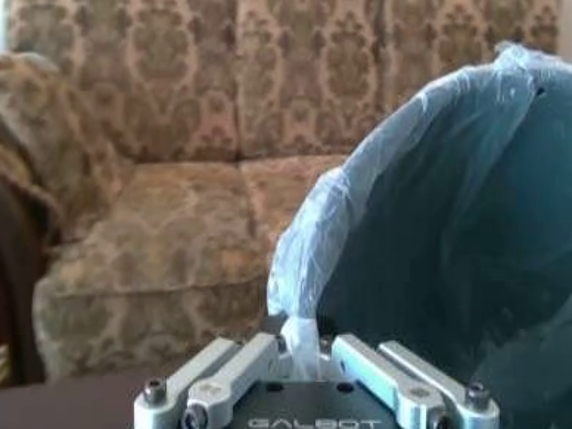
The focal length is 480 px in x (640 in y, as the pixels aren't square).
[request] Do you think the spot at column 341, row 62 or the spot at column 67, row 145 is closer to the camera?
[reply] Closer: the spot at column 67, row 145
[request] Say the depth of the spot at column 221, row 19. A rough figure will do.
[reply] That's 1.6 m.
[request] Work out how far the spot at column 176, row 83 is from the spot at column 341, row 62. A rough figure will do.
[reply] Close to 0.6 m.
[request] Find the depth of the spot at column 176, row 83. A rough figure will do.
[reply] Maybe 1.6 m.
